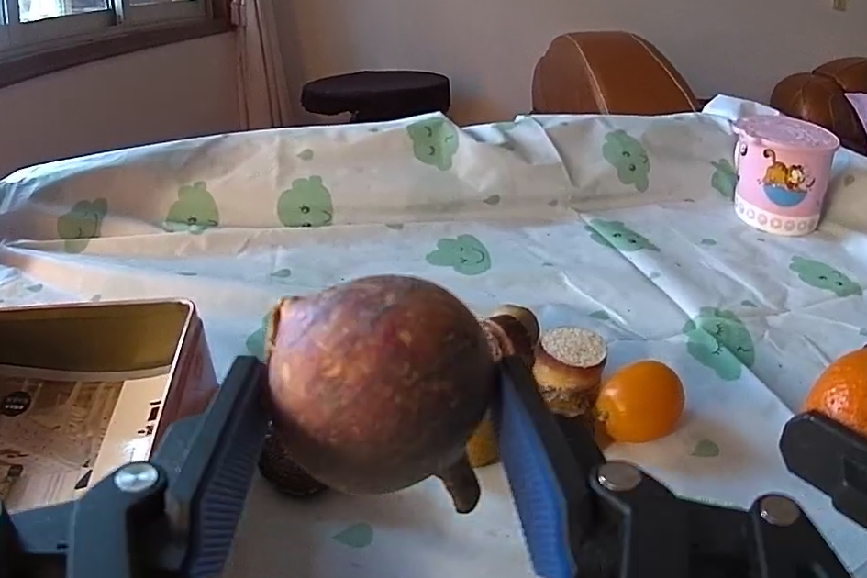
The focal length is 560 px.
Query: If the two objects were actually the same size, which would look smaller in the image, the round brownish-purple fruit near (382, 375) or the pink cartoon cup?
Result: the pink cartoon cup
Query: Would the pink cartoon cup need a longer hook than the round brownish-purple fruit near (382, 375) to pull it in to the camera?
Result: yes
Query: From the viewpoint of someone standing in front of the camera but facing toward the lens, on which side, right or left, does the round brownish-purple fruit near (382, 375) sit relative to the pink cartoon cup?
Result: right
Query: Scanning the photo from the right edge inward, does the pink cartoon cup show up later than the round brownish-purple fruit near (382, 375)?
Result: no
